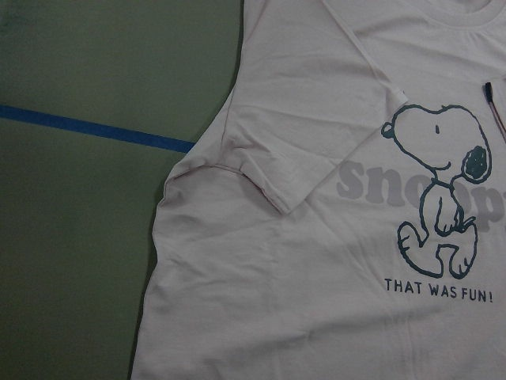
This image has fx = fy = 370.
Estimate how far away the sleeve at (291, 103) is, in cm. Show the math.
Physical span ~ 13.3 cm
Endpoints: (242, 52), (343, 159)
Span in pixels = sqrt((343 - 242)**2 + (159 - 52)**2) = 147 px
Depth = focal length * physical span / span in pixels = 370 * 13.3 / 147 = 33.5 cm
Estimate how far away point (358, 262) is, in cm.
31.8
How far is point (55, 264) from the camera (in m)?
0.270
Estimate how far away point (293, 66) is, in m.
0.340
